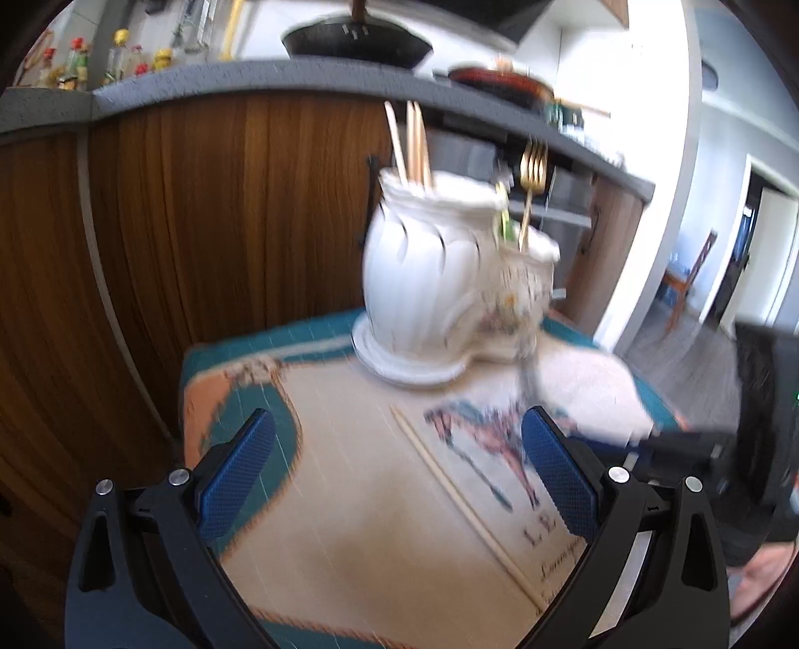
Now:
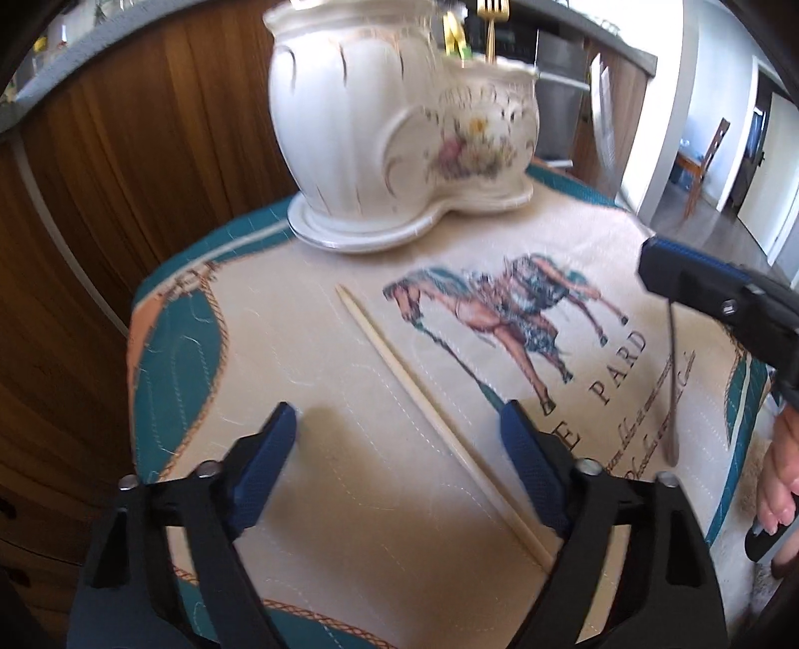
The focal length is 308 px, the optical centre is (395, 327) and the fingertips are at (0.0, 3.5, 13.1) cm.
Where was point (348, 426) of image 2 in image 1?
[400, 510]
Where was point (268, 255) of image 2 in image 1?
[330, 368]
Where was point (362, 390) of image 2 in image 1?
[411, 487]
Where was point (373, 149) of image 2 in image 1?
[444, 318]
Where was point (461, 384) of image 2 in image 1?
[479, 487]
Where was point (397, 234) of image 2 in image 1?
[440, 376]
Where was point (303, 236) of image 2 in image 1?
[365, 362]
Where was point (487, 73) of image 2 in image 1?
[524, 258]
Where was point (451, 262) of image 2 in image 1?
[472, 398]
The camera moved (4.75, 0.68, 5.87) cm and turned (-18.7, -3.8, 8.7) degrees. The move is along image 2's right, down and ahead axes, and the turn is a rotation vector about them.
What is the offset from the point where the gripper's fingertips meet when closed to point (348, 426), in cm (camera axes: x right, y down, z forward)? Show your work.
Match in image 1: (400, 510)
Lens distortion: too large to triangulate
Depth ≈ 12.2 cm
Right of the camera ≈ -2.0 cm
Down from the camera ≈ 4.1 cm
Offset = (right, down, depth) - fingertips = (-2.0, 4.1, 12.2) - (0.0, 3.5, 13.1) = (-2.0, 0.6, -0.9) cm
Is that point where the fingertips would close? yes
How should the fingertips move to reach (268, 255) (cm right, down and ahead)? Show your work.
Match in image 1: (330, 368)
Lens distortion: too large to triangulate
Depth ≈ 18.8 cm
Right of the camera ≈ -8.4 cm
Down from the camera ≈ -4.8 cm
Offset = (right, down, depth) - fingertips = (-8.4, -4.8, 18.8) - (0.0, 3.5, 13.1) = (-8.4, -8.3, 5.7) cm
Is that point where the fingertips would close? no
